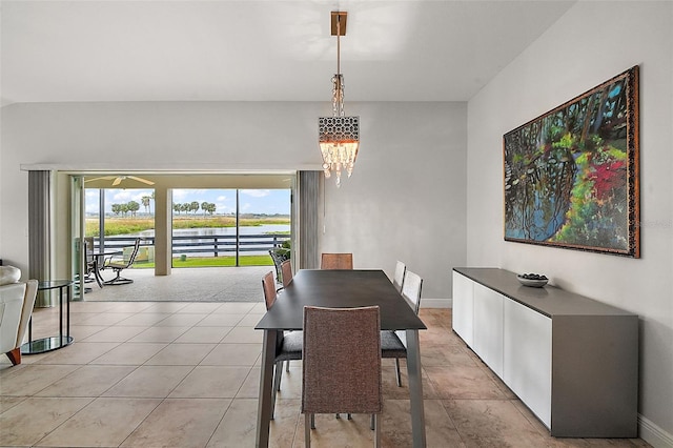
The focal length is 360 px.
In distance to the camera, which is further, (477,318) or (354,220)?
(354,220)

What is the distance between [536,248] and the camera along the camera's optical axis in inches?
130

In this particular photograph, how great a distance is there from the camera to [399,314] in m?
2.10

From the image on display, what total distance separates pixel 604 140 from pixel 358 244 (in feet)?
11.3

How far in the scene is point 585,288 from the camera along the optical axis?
2631mm

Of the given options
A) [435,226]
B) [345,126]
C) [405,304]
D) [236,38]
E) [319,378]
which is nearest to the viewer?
[319,378]

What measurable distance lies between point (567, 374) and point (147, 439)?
256 cm

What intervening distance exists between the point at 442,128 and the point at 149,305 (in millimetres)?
5235

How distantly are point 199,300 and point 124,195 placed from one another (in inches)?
250

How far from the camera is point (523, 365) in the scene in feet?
8.14

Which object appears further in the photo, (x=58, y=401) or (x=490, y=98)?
(x=490, y=98)

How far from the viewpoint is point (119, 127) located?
536cm

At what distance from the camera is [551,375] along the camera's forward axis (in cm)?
214

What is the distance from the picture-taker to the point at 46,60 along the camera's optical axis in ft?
12.8

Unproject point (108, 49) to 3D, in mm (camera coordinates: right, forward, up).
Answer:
(-2323, 3635, 1776)

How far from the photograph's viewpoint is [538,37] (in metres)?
3.34

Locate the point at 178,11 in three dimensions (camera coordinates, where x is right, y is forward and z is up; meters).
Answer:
(-1.31, 2.96, 1.77)

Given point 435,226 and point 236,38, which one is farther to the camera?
point 435,226

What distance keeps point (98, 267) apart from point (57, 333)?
3.44m

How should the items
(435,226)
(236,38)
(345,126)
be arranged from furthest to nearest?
(435,226)
(236,38)
(345,126)

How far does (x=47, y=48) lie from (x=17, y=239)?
10.7 ft

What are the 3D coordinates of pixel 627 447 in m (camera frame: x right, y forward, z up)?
(1.67, 2.04, -1.28)

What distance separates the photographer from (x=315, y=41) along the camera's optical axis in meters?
3.46
